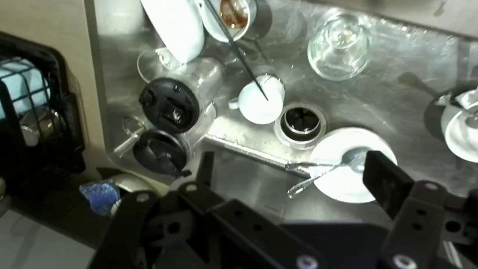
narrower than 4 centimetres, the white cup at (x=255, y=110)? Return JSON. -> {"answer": false}
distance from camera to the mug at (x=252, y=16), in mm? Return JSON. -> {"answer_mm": 504}
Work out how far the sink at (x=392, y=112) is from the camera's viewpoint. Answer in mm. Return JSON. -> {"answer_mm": 545}
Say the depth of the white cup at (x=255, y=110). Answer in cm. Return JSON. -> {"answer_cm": 55.6}
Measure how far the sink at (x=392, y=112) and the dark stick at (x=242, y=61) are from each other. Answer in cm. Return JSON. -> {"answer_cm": 31.6}
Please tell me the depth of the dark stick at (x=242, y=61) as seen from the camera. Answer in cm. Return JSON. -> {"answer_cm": 55.9}
